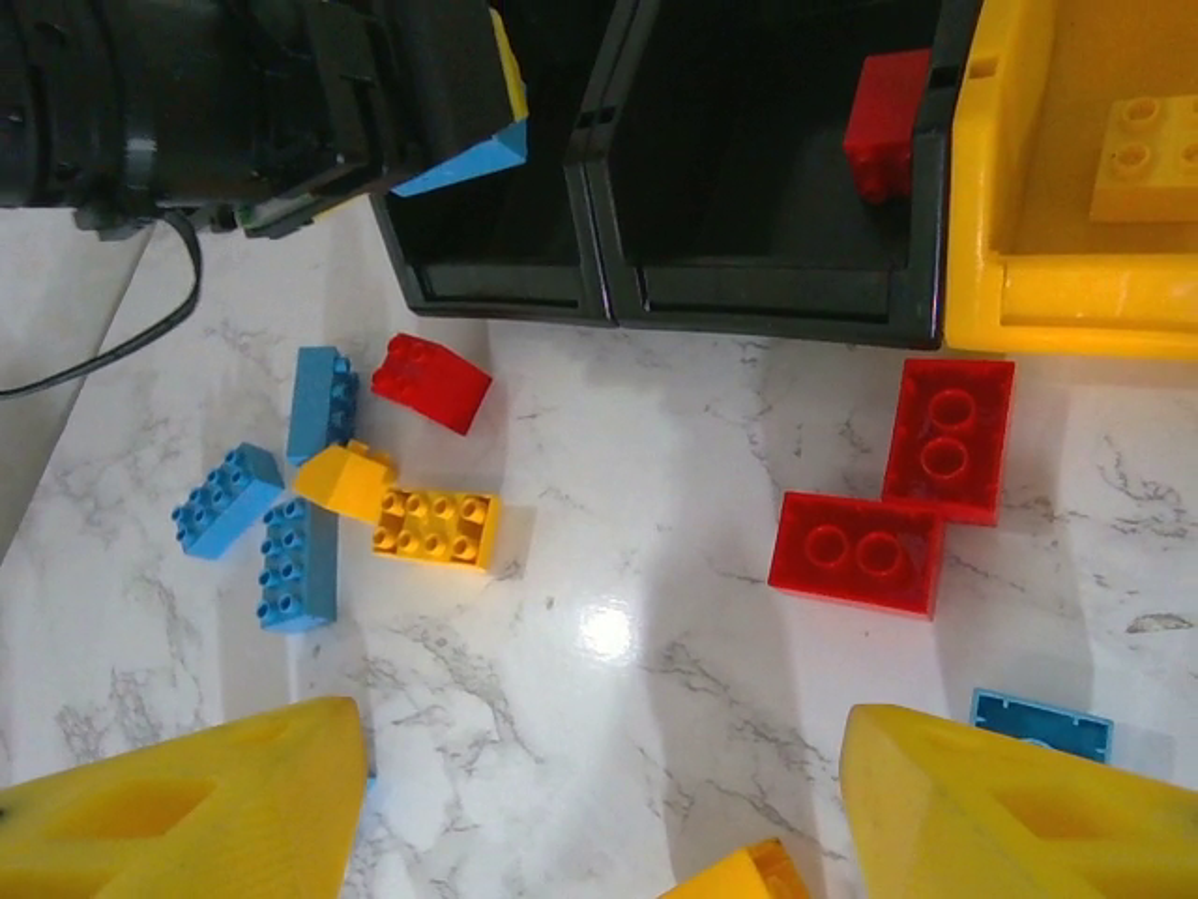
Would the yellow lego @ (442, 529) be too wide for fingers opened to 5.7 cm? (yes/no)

no

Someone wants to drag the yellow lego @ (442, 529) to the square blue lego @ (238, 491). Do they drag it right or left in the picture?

left

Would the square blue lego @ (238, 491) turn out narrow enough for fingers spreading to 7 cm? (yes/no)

yes

